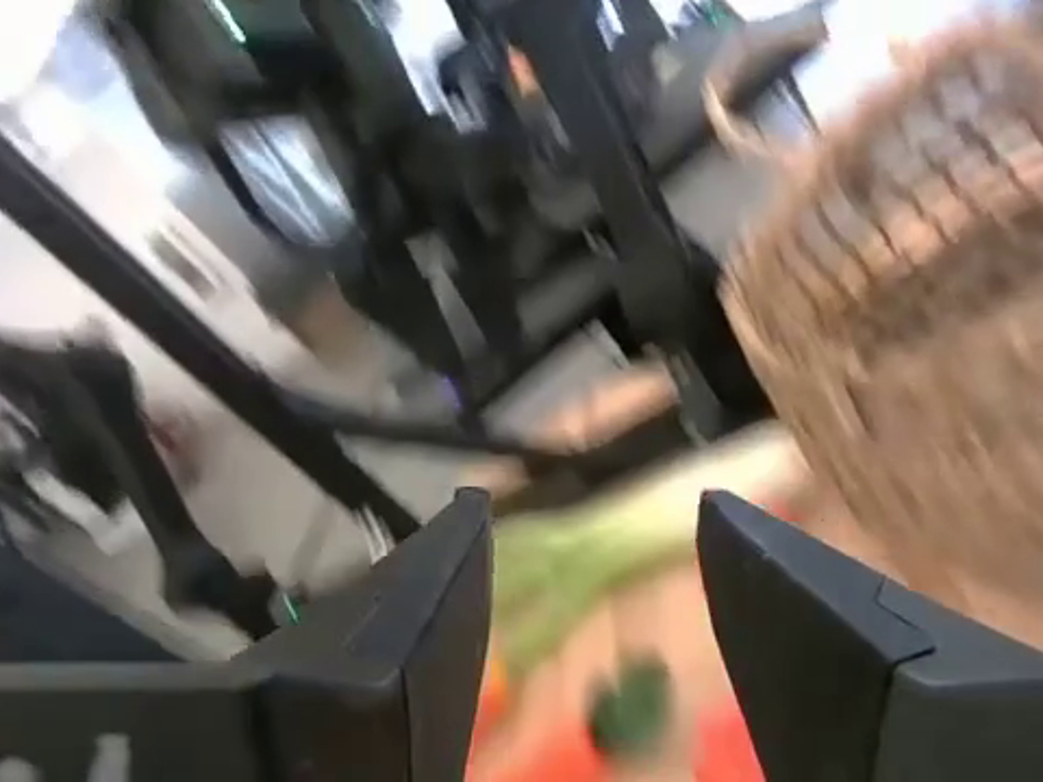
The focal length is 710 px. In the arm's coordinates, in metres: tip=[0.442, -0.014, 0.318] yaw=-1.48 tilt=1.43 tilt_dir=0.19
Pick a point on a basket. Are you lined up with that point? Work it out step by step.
Basket: pixel (1022, 285)
Where the gripper would land if lowered vertically: below the picture
Error right in the picture: about 0.117 m
Error up in the picture: about 0.136 m
Picture right, in the arm's axes = (cos(yaw), sin(yaw)) = (cos(-1.48), sin(-1.48)) = (0.091, -0.996)
Picture up, in the arm's axes = (-sin(yaw), cos(yaw)) = (0.996, 0.091)
Move = error right * picture right + error up * picture up = 0.117 * (0.091, -0.996) + 0.136 * (0.996, 0.091) = (0.146, -0.104) m
Goal = tip + move = (0.442, -0.014) + (0.146, -0.104) = (0.588, -0.118) m
Length of the move = sqrt(0.146^2 + (-0.104)^2) = 0.179 m
Lined up (within 0.02 m)? 0.179 >= 0.02, so no
